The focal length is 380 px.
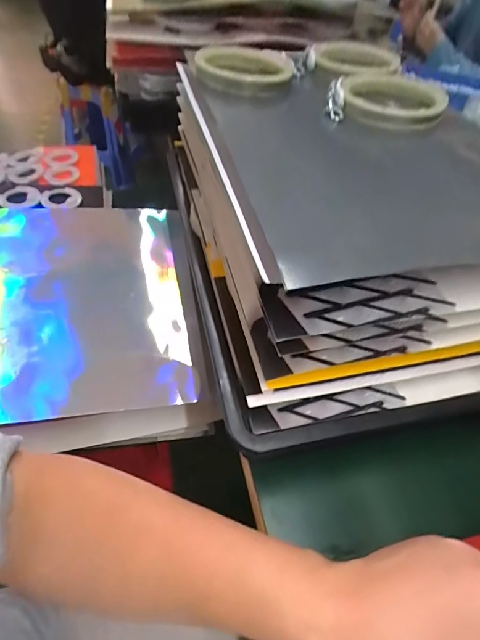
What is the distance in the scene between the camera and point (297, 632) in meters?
0.210

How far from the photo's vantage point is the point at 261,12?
0.708 m

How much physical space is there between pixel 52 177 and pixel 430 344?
1514 mm

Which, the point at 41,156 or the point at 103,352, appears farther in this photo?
the point at 41,156

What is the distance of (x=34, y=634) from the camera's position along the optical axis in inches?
14.70

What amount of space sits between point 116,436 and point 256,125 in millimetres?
415

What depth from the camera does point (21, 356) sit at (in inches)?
17.82

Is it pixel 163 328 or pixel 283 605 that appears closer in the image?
pixel 283 605

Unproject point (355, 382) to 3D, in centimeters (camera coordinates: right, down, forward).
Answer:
(10.8, 5.9, 35.2)

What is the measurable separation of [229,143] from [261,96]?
0.096m

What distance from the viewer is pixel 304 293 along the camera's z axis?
298 millimetres

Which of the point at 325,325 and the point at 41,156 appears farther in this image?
the point at 41,156

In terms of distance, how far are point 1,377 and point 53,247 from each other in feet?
0.656

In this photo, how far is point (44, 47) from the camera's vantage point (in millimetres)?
1152

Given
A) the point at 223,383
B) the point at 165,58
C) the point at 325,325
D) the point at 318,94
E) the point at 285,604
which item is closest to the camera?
the point at 285,604

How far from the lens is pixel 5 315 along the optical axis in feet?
1.560

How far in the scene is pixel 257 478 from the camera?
0.386 m

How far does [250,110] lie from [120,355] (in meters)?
0.334

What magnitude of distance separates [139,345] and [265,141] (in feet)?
0.960

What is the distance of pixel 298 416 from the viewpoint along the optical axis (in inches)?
13.47

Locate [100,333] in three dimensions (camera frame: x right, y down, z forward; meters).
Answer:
(-0.182, 0.018, 0.493)

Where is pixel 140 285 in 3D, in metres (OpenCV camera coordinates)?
(-0.141, -0.050, 0.536)

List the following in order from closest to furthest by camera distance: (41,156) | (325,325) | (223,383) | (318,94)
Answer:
1. (325,325)
2. (223,383)
3. (318,94)
4. (41,156)
